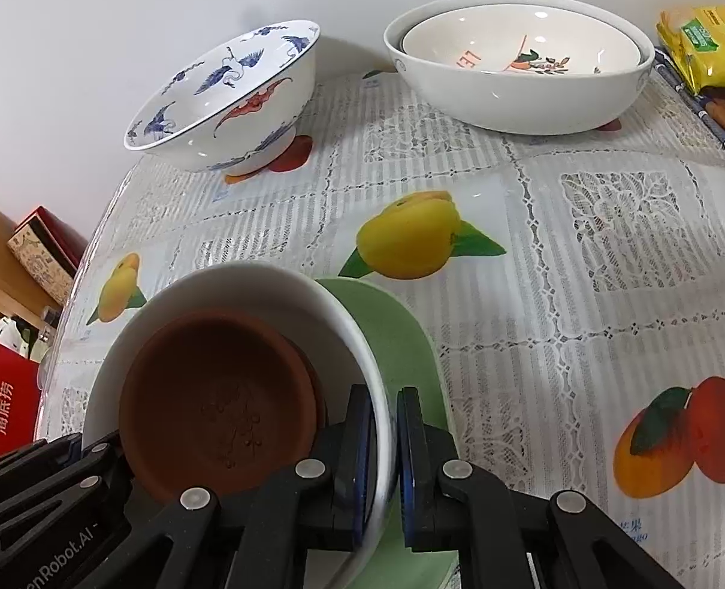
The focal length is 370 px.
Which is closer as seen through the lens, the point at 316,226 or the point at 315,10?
the point at 316,226

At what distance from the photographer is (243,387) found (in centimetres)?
12.8

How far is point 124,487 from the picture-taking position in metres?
0.09

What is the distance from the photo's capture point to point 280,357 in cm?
11.7

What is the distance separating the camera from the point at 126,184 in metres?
0.37

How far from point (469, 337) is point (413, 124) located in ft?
0.57

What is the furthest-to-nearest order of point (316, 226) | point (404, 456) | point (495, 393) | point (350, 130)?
point (350, 130), point (316, 226), point (495, 393), point (404, 456)

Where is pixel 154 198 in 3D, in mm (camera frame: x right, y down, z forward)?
(-210, -97, 322)

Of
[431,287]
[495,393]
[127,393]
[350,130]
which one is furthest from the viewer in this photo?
[350,130]

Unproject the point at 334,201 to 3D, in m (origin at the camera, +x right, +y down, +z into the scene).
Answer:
(-0.018, -0.061, 0.236)

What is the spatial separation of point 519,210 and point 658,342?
103mm

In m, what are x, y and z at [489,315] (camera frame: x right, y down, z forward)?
(0.060, 0.010, 0.167)

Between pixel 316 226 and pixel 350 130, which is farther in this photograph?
pixel 350 130

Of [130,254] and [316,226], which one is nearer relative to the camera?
[316,226]

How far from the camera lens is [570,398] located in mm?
136

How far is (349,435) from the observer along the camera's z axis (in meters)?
0.09

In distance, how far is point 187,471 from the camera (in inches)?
4.35

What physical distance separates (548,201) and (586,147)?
0.06 meters

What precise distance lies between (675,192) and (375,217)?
0.636ft

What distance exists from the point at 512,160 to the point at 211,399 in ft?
0.70

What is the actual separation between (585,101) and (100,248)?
1.412 ft

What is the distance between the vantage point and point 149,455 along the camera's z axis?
104mm

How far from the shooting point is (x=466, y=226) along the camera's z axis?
0.19 m
